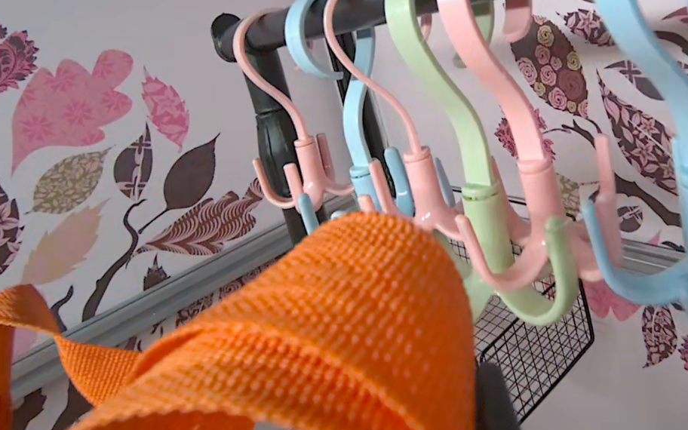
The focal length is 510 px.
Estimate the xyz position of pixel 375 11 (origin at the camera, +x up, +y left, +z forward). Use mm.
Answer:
(75, -12, 194)

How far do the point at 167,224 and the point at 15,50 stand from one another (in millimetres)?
228

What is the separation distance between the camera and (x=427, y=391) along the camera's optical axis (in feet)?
0.244

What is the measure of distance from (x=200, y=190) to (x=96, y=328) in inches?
6.51

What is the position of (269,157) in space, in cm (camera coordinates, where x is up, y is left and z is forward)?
(3.6, 4.3, 33.7)

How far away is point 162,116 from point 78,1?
14.1cm

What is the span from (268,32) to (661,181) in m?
0.357

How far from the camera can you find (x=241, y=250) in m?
0.716

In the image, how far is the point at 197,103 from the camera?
67.7cm

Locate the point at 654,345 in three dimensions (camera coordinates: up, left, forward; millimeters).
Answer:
(-130, -323, 501)

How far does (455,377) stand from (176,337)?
0.135 feet

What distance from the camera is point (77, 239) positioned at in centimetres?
64.9

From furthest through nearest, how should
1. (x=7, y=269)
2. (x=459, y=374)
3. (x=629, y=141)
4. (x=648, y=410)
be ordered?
(x=7, y=269), (x=648, y=410), (x=629, y=141), (x=459, y=374)

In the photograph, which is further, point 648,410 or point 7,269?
point 7,269

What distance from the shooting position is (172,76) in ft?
2.157

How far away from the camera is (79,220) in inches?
25.43

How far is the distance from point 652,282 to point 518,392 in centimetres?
37.1

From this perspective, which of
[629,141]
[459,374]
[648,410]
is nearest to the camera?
[459,374]

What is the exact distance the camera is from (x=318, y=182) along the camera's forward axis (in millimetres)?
325

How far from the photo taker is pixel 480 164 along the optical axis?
0.183 meters

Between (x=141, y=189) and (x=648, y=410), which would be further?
(x=141, y=189)

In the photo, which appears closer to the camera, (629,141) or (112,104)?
(629,141)

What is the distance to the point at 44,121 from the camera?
2.009 feet
